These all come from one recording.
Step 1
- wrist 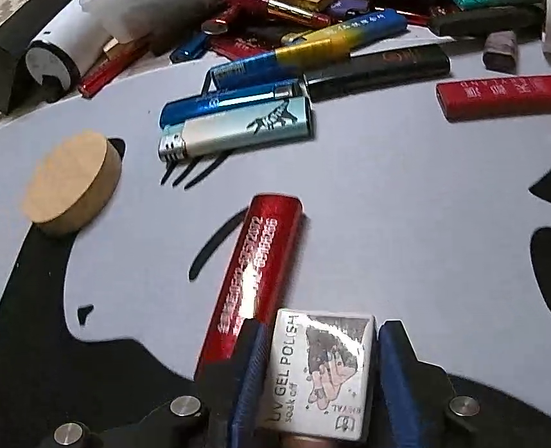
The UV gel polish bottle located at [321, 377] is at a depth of 101 mm.
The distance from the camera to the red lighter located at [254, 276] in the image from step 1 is 143 mm.
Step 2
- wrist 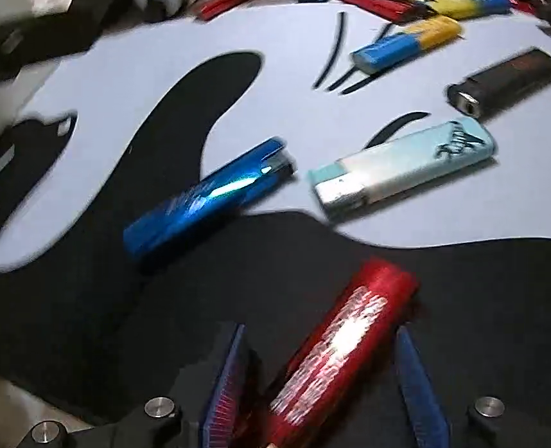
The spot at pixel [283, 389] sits 108 mm from the camera.
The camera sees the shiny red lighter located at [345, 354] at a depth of 109 mm.
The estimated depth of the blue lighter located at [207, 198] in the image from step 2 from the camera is 163 mm.
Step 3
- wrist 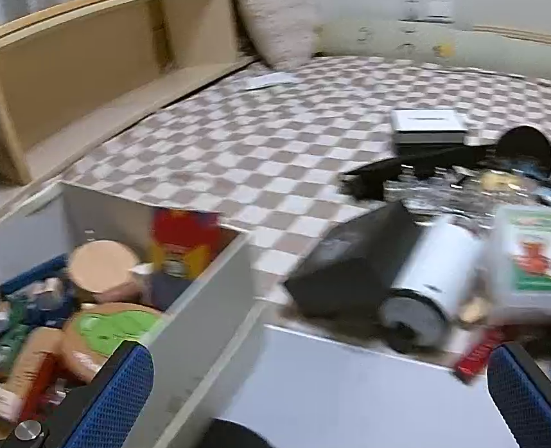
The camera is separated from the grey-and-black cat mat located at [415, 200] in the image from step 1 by 154 mm.
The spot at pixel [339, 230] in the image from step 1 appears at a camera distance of 157 mm.
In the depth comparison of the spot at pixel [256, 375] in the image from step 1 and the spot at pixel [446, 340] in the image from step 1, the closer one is the spot at pixel [256, 375] in the image from step 1.
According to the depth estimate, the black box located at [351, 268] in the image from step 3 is 304 mm from the camera.
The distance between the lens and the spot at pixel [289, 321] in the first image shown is 112 mm.
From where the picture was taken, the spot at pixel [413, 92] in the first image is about 190 mm away.
